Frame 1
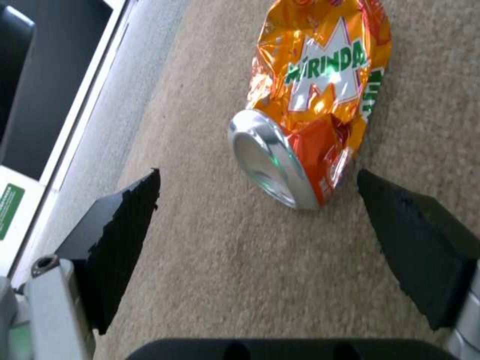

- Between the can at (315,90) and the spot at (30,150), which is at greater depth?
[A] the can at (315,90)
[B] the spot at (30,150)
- [B] the spot at (30,150)
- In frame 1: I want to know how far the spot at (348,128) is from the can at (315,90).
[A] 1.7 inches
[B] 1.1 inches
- [B] 1.1 inches
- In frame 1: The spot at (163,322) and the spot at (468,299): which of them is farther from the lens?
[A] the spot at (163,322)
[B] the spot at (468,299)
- [A] the spot at (163,322)
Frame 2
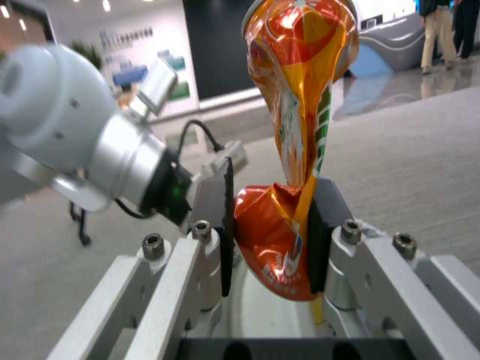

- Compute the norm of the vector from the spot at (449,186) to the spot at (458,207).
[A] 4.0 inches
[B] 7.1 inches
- [B] 7.1 inches
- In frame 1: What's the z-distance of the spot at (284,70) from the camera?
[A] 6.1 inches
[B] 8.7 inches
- [A] 6.1 inches
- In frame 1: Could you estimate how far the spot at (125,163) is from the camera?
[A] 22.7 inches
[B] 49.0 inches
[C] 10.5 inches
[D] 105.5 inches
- [A] 22.7 inches
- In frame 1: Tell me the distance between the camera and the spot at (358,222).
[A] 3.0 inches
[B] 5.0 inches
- [B] 5.0 inches
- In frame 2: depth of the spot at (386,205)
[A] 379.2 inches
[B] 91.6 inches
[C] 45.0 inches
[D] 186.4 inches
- [C] 45.0 inches
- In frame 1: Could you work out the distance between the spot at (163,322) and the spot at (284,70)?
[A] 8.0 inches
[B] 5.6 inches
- [A] 8.0 inches
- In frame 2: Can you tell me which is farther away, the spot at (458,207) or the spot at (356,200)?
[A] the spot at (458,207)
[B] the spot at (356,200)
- [B] the spot at (356,200)
